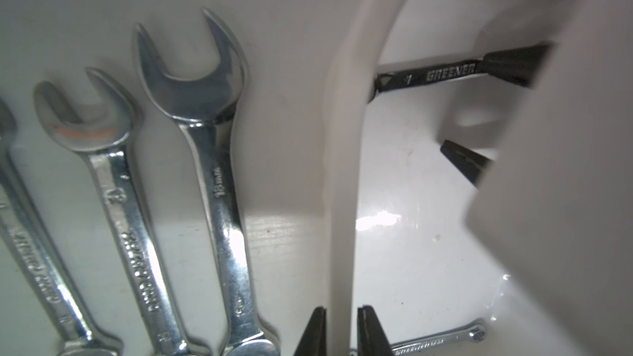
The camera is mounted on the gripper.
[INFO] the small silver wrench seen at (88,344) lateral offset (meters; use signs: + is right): -0.119
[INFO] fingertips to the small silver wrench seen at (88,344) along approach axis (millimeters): 6
